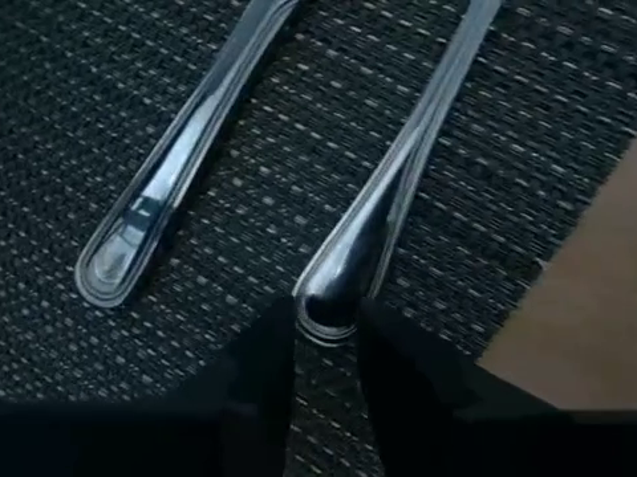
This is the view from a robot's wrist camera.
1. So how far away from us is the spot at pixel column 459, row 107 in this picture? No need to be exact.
Estimated at 11 cm.
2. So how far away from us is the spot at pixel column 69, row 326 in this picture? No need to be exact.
Estimated at 13 cm.
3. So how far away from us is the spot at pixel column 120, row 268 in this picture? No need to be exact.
Estimated at 12 cm.
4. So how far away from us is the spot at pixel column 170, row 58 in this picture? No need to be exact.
Estimated at 12 cm.
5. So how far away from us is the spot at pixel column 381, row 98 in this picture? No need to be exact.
Estimated at 12 cm.
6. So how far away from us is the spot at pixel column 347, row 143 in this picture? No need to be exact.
Estimated at 12 cm.
